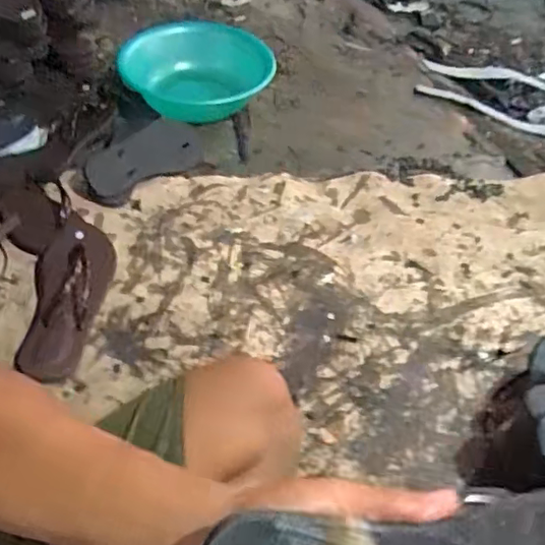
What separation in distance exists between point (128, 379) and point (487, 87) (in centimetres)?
119.6

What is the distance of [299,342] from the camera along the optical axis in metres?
0.847

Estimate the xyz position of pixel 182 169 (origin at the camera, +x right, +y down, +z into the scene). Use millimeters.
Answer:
(-170, -195, 1099)

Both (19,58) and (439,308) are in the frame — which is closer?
(439,308)

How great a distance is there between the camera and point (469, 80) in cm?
150.9

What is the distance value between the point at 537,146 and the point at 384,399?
786 millimetres

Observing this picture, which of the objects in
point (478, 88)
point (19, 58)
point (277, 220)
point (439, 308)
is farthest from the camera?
point (478, 88)

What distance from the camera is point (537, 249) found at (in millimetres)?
1040

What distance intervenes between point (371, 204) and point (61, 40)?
2.289ft

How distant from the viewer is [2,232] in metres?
0.896

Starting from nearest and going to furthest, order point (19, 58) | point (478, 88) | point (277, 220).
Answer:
point (277, 220), point (19, 58), point (478, 88)

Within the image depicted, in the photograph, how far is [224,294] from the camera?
2.885 ft

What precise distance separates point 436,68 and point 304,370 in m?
1.053

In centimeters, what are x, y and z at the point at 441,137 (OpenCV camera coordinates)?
(36.1, -28.8, 125.9)

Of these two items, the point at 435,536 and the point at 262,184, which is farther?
the point at 262,184

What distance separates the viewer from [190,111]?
121.2 cm

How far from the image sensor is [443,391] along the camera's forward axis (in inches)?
32.01

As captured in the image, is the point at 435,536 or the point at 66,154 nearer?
the point at 435,536

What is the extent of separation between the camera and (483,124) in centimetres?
132.4

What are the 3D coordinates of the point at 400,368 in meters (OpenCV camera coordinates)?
(0.174, 0.130, 0.832)

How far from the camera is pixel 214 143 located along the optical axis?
46.28 inches

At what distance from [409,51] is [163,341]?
113.4cm

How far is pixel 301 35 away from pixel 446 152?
59.7cm
